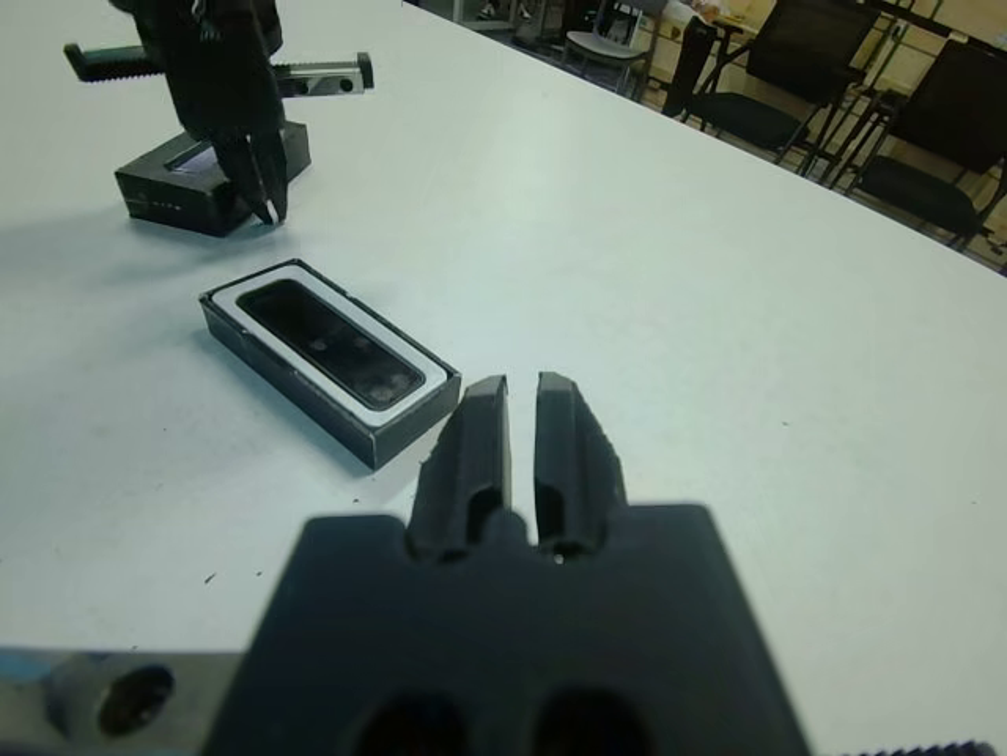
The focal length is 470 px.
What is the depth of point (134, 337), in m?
0.200
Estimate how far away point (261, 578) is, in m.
0.149
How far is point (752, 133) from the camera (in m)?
1.939
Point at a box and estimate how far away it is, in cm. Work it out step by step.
Position in the image: (236, 317)
Edges: (288, 398), (367, 305)
Apparent span = √((367 − 288)² + (398 − 305)²) = 122 px
True span ≈ 5.3 cm
Depth = focal length × true span ÷ apparent span = 470 × 5.3 ÷ 122 = 20.4 cm
